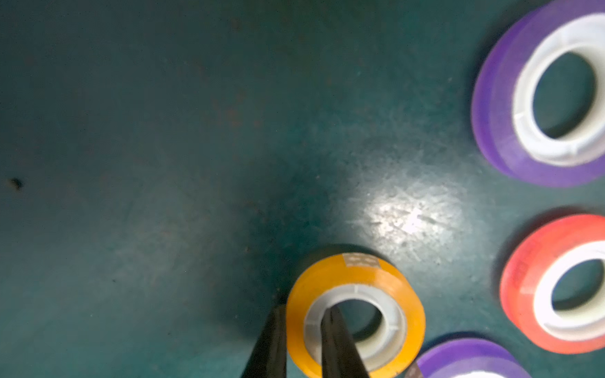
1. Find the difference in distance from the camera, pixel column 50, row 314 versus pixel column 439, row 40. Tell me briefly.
by 2.9 cm
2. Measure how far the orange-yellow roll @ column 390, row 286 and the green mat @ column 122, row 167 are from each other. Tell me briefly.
roughly 10.0 cm
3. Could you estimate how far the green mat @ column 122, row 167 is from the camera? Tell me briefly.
8.2 cm.
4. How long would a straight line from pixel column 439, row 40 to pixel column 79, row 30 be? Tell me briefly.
Approximately 10.9 cm.
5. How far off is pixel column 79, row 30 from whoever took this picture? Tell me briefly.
7.1 cm from the camera.
